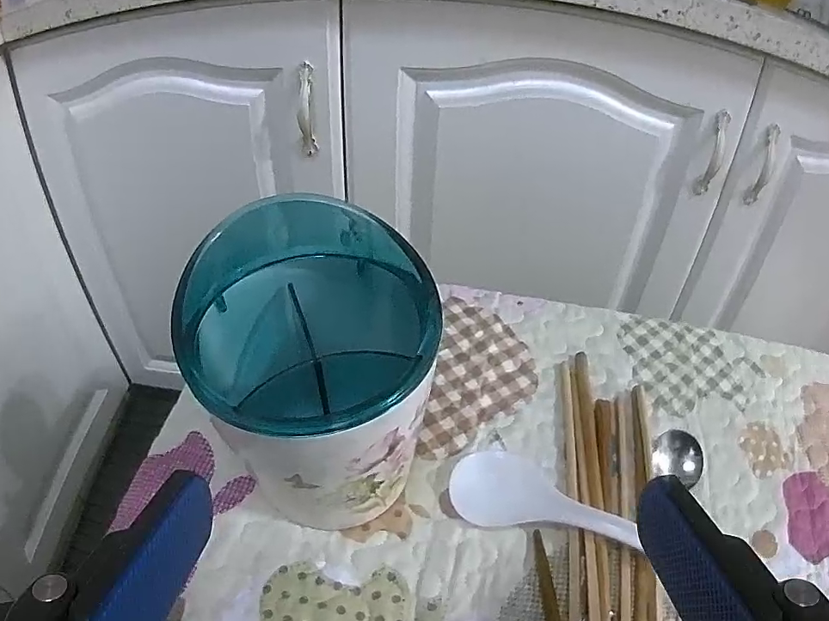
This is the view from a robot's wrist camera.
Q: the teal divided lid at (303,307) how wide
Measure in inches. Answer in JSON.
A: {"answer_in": 4.8}
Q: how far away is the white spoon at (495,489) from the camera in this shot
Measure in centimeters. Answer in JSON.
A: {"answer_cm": 30.5}
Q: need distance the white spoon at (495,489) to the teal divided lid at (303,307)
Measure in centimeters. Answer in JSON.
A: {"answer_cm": 15.3}
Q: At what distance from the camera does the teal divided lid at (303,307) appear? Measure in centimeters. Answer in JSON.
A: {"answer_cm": 27.7}
